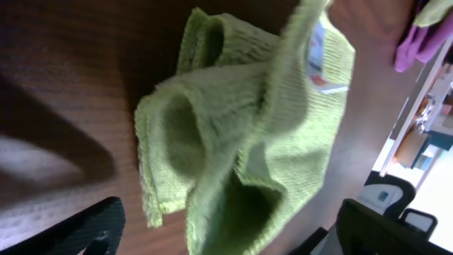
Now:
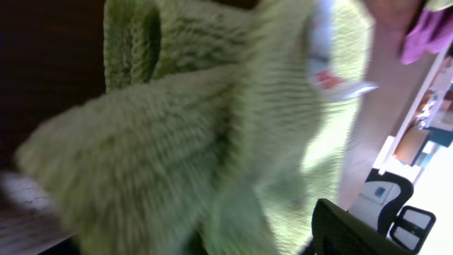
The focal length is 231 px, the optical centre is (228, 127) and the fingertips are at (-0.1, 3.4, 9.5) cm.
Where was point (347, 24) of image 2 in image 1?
[335, 46]
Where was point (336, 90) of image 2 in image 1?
[322, 86]
